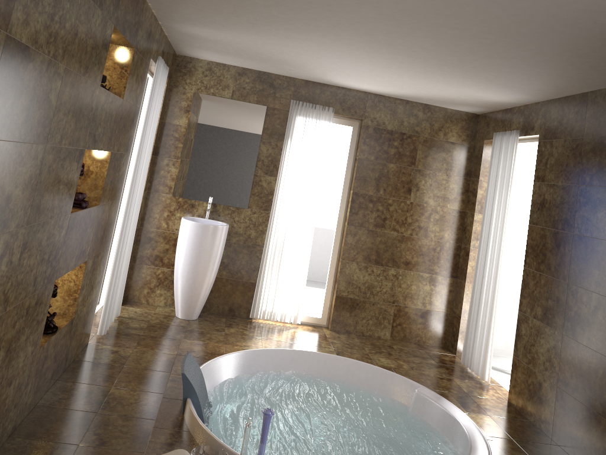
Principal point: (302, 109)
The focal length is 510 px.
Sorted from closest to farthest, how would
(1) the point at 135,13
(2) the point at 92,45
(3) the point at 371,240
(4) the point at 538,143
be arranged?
1. (2) the point at 92,45
2. (1) the point at 135,13
3. (4) the point at 538,143
4. (3) the point at 371,240

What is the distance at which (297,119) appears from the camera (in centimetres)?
536

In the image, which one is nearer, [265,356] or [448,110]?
[265,356]

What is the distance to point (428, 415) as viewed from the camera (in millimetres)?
3335

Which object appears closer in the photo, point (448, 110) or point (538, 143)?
point (538, 143)

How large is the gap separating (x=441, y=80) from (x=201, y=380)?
2.92 m

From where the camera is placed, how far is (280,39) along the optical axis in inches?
157

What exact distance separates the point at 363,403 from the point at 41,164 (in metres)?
2.60

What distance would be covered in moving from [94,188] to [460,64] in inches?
107

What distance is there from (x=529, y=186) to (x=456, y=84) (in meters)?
1.60

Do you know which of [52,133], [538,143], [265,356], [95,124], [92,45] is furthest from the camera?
[538,143]

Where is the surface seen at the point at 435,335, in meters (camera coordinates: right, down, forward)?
(1.39, 2.35, 5.34)

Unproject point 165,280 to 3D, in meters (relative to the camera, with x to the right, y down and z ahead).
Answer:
(-1.36, 1.69, 5.06)

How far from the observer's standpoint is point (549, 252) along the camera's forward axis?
3.99 m

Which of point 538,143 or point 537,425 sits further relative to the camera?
point 538,143

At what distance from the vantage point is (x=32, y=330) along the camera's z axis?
8.33 ft

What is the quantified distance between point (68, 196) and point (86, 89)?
570 millimetres

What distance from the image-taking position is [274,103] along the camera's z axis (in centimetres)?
539

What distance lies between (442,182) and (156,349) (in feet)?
10.7

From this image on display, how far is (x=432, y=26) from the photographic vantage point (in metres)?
3.07

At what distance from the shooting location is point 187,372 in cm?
286

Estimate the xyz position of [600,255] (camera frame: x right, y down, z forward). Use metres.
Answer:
(2.00, 0.98, 3.45)

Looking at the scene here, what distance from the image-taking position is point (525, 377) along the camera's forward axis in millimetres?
3982
